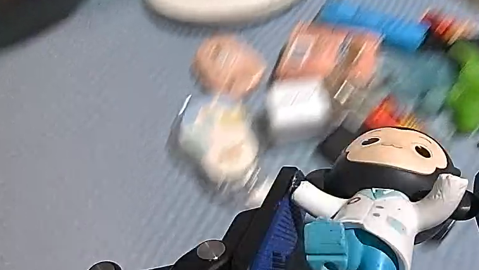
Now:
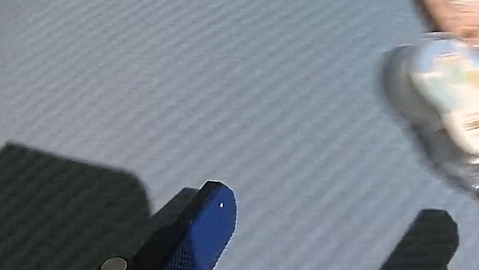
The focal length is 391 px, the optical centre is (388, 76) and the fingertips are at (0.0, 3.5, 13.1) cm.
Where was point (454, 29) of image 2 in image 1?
[218, 85]
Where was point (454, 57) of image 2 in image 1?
[210, 110]
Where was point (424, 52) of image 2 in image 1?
[186, 115]
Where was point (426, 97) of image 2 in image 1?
[188, 150]
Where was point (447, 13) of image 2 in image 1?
[213, 74]
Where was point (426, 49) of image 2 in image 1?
[188, 112]
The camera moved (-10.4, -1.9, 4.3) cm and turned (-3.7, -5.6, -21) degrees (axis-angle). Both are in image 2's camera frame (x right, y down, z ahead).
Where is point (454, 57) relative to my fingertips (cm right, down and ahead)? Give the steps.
Same point in image 1: (210, 110)
Lens distortion: too large to triangulate
Depth by eye ≈ 16.4 cm
Right of the camera = (x − centre x) × depth ÷ focal length = (454 − 388) × 16.4 ÷ 391 = 2.8 cm
Down from the camera = (y − centre y) × depth ÷ focal length = (57 − 76) × 16.4 ÷ 391 = -0.8 cm
Offset = (right, down, depth) − fingertips = (2.8, -0.8, 16.4) − (0.0, 3.5, 13.1) = (2.8, -4.3, 3.3) cm
Between the fingers? no
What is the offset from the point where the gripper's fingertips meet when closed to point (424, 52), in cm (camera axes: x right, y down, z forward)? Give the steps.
Same point in image 1: (186, 115)
Lens distortion: too large to triangulate
Depth by eye ≈ 16.1 cm
Right of the camera = (x − centre x) × depth ÷ focal length = (424 − 388) × 16.1 ÷ 391 = 1.5 cm
Down from the camera = (y − centre y) × depth ÷ focal length = (52 − 76) × 16.1 ÷ 391 = -1.0 cm
Offset = (right, down, depth) − fingertips = (1.5, -1.0, 16.1) − (0.0, 3.5, 13.1) = (1.5, -4.5, 3.0) cm
Between the fingers? no
